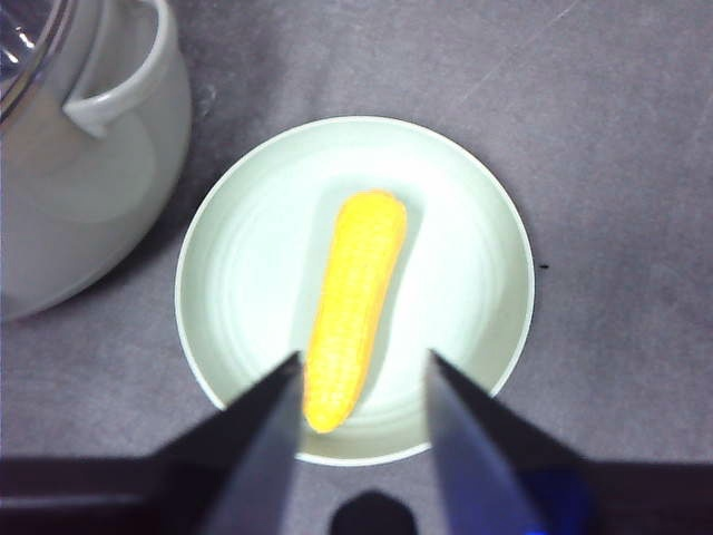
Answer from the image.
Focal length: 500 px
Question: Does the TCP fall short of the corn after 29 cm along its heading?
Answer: No.

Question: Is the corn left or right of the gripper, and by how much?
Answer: Left by 0.4 cm.

